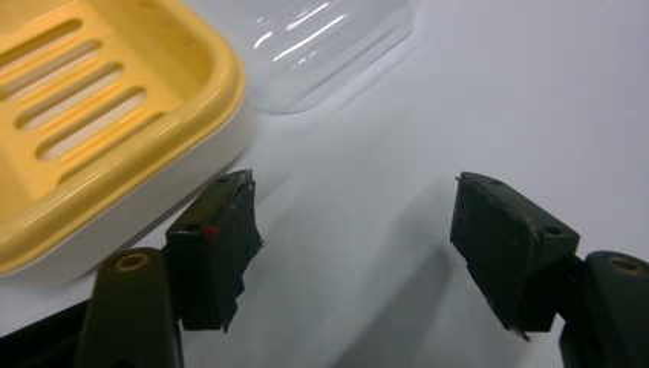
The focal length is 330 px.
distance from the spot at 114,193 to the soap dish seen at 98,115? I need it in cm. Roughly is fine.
~8 cm
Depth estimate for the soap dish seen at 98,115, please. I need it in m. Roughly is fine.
~0.18 m
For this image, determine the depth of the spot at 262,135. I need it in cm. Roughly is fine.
~17 cm
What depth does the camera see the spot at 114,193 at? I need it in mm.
~124 mm
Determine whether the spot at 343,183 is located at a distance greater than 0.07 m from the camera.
yes
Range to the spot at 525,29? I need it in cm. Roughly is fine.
~19 cm
